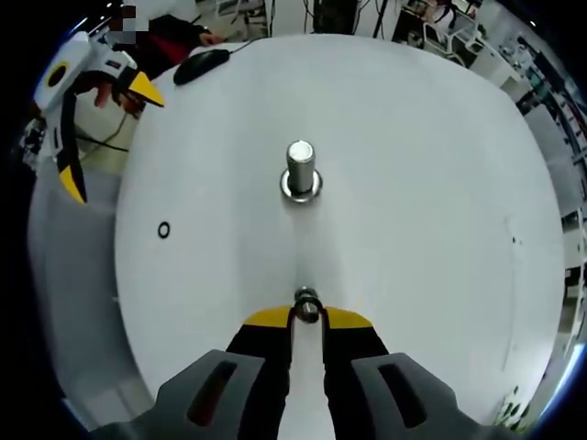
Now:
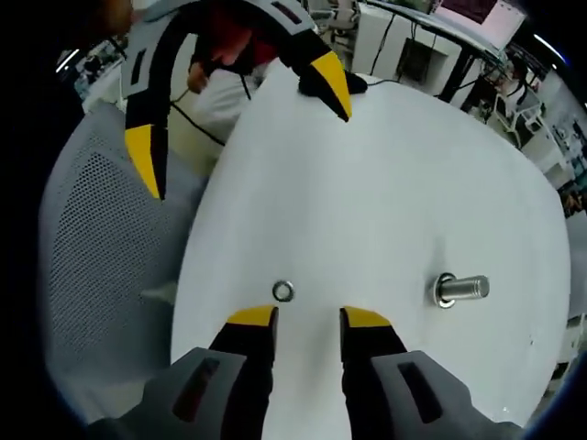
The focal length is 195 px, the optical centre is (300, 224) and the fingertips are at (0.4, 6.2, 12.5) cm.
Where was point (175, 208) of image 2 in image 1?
[98, 209]
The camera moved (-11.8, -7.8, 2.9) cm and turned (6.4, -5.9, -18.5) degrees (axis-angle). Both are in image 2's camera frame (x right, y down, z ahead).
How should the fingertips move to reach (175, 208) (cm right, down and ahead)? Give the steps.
Match in image 1: (98, 209)
Lens distortion: too large to triangulate
Estimated depth ≈ 17.7 cm
Right of the camera ≈ -13.3 cm
Down from the camera ≈ -1.7 cm
Offset = (right, down, depth) - fingertips = (-13.3, -1.7, 17.7) - (0.4, 6.2, 12.5) = (-13.7, -7.9, 5.2) cm
Would closing now pinch that exact spot? no
